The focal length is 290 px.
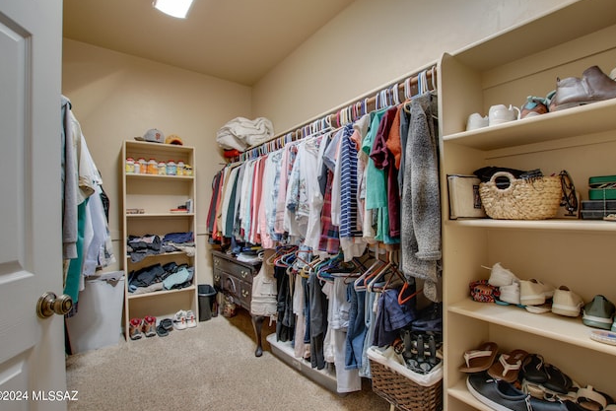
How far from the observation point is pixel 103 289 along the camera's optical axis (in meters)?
2.50

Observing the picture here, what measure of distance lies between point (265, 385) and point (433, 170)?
1666mm

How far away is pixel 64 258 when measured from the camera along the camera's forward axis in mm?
1170

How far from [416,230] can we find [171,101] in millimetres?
3063

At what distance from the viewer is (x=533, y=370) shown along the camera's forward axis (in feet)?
3.72

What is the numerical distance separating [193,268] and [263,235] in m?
1.28

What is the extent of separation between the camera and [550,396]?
1047mm

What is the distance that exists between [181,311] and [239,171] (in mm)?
1570

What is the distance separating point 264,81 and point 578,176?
10.1 feet

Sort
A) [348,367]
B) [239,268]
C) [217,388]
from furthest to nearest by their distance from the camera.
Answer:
[239,268] > [217,388] > [348,367]

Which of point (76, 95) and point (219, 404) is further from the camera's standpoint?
point (76, 95)

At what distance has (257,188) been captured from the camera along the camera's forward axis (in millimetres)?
2259

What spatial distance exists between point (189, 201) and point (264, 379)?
1.90 meters

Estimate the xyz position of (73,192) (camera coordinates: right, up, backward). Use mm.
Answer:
(-935, 51, -1143)

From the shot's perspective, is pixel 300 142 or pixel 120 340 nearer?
pixel 300 142

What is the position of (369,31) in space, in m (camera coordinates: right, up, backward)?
(0.44, 1.26, -2.08)

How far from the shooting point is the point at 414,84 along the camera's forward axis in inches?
54.9

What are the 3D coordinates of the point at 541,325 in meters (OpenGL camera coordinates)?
(0.82, -0.42, -1.01)

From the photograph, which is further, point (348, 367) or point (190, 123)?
point (190, 123)

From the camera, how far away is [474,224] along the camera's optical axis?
1135 mm

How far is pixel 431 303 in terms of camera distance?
156 cm

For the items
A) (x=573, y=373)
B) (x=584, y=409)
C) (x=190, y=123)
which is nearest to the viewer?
(x=584, y=409)

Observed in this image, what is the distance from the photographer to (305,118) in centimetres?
276
